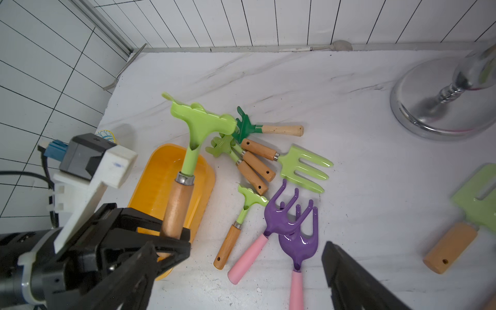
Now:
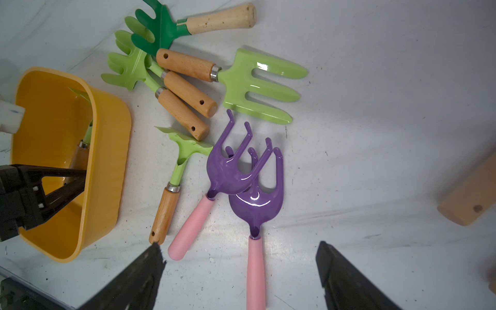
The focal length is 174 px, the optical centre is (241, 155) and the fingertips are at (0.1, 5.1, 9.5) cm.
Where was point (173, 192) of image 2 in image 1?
[238, 229]
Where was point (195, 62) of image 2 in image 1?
[265, 149]
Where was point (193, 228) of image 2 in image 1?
[250, 258]
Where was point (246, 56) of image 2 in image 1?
[296, 150]
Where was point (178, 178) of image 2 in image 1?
[242, 219]
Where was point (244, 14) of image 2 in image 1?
[298, 130]
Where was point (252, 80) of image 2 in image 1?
[298, 164]
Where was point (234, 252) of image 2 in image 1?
[278, 284]
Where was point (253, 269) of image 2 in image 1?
[295, 297]
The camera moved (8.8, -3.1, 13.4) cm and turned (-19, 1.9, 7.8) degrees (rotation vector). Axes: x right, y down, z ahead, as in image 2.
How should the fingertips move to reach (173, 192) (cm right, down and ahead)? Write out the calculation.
In image 1: (238, 229)
Lens distortion: small
Corrected for the turn = (238, 229) rotated by (19, -1.9, -7.8) degrees = (238, 168)
Disparity in x = 238 − 173 = 65 px
Pixels from centre = 238 − 241 = -3 px
Depth = (focal length × move right − pixels from centre × move ahead) / disparity = (174 × 8.8 − (-3) × 13.4) / 65 = (1531.2 − (-40.2)) / 65 = 1571.4 / 65 = 24.2 cm
Right of the camera ≈ -9.5 cm
Down from the camera ≈ 4.9 cm
From the fingertips = (right, down, depth) − fingertips = (-9.5, 4.9, 24.2) − (0.1, 5.1, 9.5) = (-9.6, -0.2, 14.7) cm
Is that point where the fingertips would close? no
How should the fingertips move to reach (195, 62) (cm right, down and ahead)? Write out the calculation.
In image 1: (265, 149)
Lens distortion: small
Corrected for the turn = (265, 149) rotated by (19, -1.9, -7.8) degrees = (255, 85)
Disparity in x = 255 − 195 = 60 px
Pixels from centre = 255 − 241 = 14 px
Depth = (focal length × move right − pixels from centre × move ahead) / disparity = (174 × 8.8 − 14 × 13.4) / 60 = (1531.2 − 187.6) / 60 = 1343.6 / 60 = 22.4 cm
Right of the camera ≈ -5.9 cm
Down from the camera ≈ -11.1 cm
From the fingertips = (right, down, depth) − fingertips = (-5.9, -11.1, 22.4) − (0.1, 5.1, 9.5) = (-6.0, -16.2, 12.9) cm
Is that point where the fingertips would close? no
